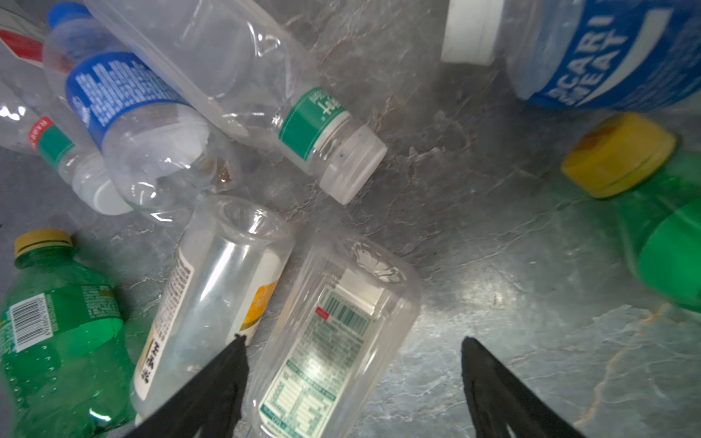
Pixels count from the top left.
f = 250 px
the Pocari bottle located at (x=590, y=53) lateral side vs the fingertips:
right
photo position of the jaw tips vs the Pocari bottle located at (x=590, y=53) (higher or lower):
lower
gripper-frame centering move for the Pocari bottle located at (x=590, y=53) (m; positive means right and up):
(0.08, 0.09)
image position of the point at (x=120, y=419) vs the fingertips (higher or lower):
lower
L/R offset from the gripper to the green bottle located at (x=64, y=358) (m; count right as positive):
-0.20
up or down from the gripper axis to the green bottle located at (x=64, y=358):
down
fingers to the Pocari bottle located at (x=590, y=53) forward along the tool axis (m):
0.04
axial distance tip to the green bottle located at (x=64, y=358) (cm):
5
